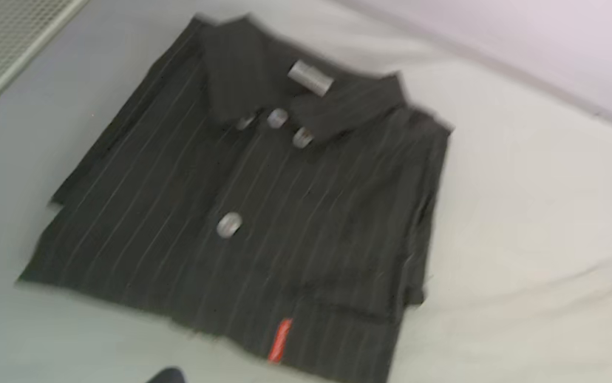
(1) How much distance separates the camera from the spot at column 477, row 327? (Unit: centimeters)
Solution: Approx. 37.7cm.
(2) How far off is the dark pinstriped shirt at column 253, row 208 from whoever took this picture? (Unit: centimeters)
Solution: Approx. 34.8cm.
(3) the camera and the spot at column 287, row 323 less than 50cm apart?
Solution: Yes.
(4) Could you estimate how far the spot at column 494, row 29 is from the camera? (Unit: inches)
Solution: Approx. 18.8in.
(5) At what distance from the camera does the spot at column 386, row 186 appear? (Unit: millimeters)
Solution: Approx. 376mm.
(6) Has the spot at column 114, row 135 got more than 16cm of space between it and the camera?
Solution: Yes.
